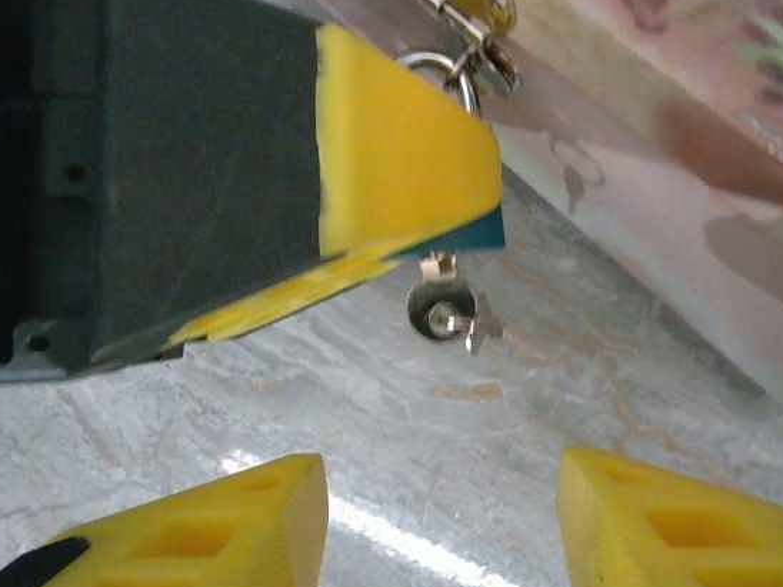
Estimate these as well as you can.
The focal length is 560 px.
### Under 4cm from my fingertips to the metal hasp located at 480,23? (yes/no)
no

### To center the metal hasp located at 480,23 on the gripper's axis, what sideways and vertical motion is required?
0.7cm to the right and 6.8cm up

